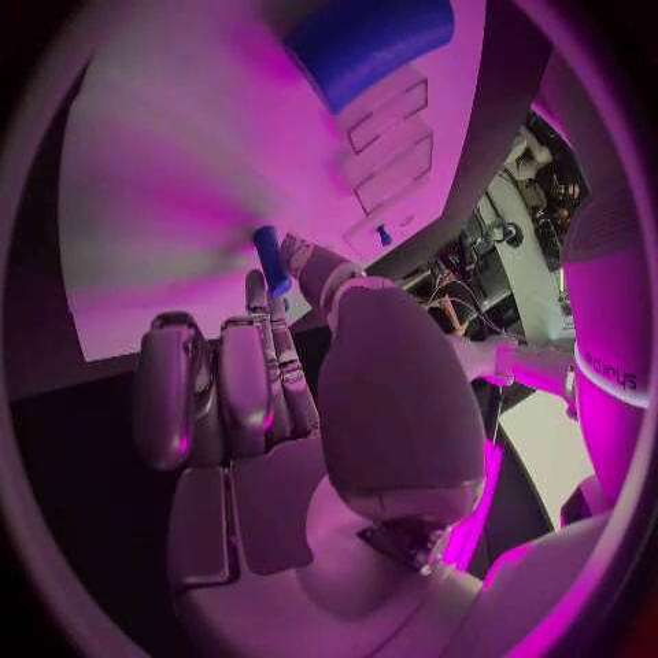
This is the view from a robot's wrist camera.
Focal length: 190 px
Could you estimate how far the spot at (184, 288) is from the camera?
12.6 cm.
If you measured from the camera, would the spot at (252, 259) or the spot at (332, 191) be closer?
The spot at (332, 191).
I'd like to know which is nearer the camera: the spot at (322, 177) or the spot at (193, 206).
The spot at (193, 206).
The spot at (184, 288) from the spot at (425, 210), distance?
31.1 cm.
